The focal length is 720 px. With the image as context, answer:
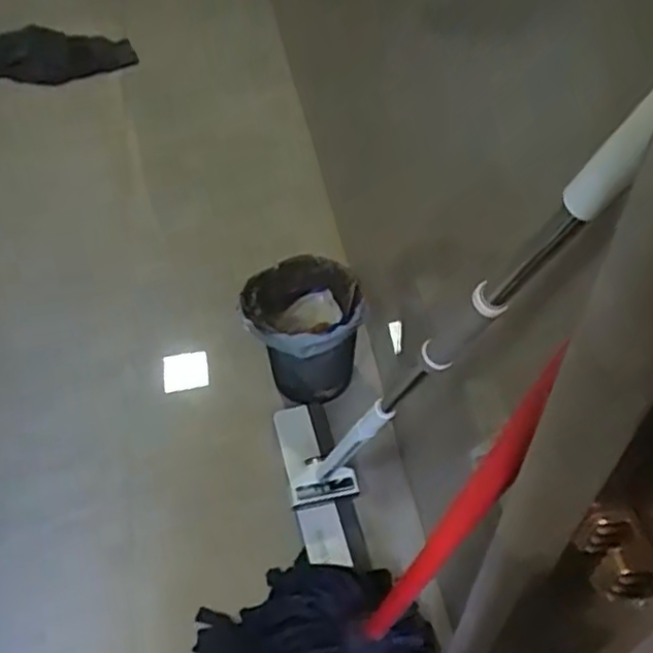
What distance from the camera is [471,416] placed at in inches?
53.36

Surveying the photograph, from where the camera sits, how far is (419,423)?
1.417m

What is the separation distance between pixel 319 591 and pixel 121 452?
2.361 ft

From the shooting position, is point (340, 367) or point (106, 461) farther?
point (106, 461)

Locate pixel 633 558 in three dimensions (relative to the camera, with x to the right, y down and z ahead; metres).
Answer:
(0.148, 0.112, 0.351)

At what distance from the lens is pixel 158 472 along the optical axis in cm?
170.7

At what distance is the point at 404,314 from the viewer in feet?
5.192

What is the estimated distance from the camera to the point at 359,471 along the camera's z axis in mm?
1502

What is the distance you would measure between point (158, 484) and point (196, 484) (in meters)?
0.099

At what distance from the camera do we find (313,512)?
4.904 ft

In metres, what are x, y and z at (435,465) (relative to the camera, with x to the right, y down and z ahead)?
(0.218, 0.278, 1.441)

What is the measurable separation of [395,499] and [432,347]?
2.676 feet

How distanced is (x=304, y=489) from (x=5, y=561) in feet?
2.434

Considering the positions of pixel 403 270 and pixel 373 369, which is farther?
pixel 373 369

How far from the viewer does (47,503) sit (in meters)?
1.629

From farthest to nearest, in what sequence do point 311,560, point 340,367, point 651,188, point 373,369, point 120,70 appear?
point 120,70 > point 373,369 > point 340,367 > point 311,560 > point 651,188

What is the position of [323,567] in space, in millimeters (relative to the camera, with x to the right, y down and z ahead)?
(-6, 461, 1371)

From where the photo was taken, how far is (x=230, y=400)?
1.677 meters

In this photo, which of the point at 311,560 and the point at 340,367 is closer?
the point at 311,560

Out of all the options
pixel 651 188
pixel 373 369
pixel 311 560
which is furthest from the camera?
pixel 373 369

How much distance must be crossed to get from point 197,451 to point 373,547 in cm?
47.0

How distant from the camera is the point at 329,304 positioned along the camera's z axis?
1.552 meters

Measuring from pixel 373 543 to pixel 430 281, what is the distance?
57.2cm
